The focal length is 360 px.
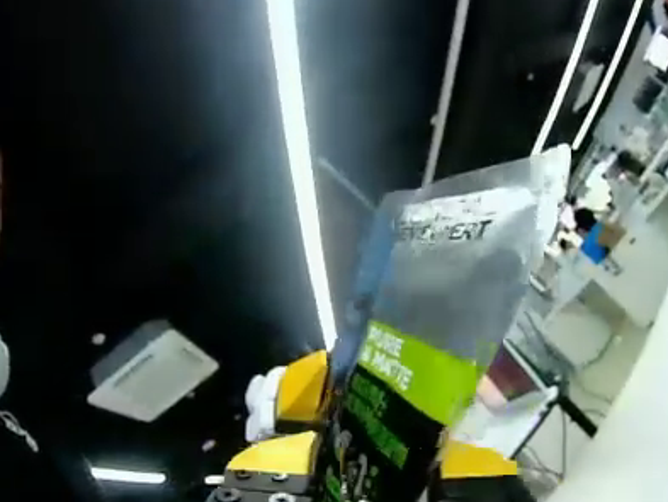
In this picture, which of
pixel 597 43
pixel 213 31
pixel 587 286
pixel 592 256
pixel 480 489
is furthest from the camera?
pixel 597 43

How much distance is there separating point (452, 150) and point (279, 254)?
229.8cm

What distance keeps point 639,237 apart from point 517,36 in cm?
251.2

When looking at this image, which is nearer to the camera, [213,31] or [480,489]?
[480,489]

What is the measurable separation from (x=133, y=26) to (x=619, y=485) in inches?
92.24

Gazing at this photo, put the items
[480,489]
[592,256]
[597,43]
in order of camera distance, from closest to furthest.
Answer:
[480,489] → [592,256] → [597,43]

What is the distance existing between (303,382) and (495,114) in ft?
14.620

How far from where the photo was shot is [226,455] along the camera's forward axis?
4.537m

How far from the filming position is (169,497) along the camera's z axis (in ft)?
13.437

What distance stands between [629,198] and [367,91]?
385.2 centimetres

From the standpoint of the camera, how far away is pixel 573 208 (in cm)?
463.5

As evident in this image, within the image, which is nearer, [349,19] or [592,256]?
[349,19]

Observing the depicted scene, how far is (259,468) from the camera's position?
81 millimetres

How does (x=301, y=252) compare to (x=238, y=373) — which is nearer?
(x=301, y=252)

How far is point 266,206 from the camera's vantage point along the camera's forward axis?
106.93 inches

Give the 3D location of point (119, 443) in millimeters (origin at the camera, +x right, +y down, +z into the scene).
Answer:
(-2465, 2093, 3080)

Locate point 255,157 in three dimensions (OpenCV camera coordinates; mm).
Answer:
(-547, -651, 2399)

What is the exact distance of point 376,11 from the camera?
7.073 feet

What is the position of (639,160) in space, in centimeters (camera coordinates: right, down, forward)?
(425.0, -136.5, 356.7)

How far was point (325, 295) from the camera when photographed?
367.4 cm

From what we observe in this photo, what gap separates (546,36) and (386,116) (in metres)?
2.539

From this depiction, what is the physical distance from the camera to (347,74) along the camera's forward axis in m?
2.440

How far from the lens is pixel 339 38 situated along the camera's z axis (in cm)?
219.3
